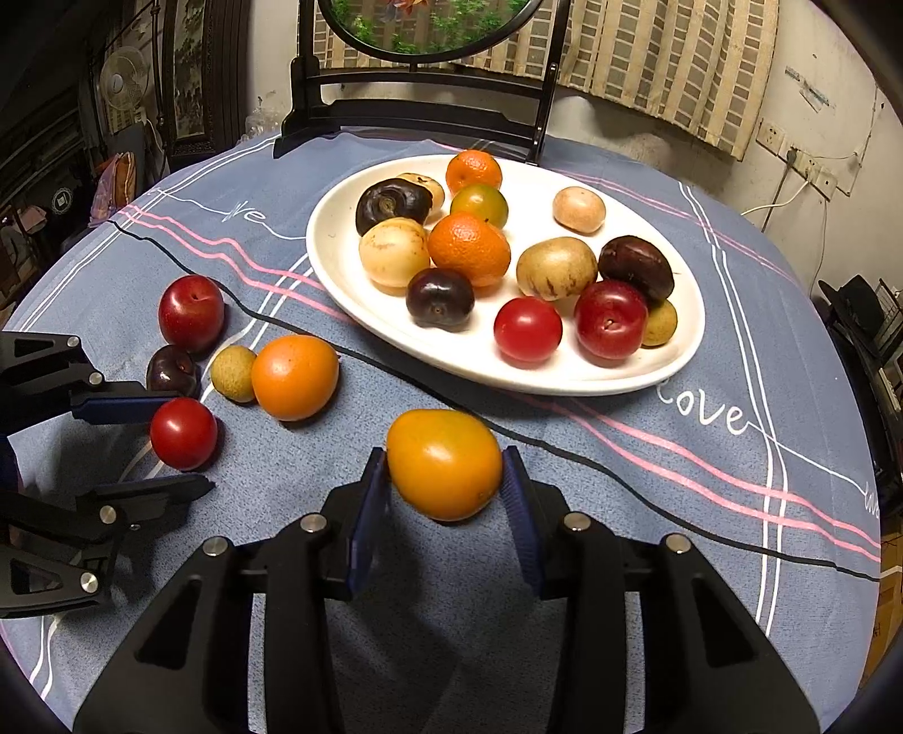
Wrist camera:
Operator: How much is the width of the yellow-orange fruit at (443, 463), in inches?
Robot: Just about 1.5 inches.
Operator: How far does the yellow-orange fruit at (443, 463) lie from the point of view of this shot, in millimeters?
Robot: The yellow-orange fruit at (443, 463) sits about 103 millimeters away.
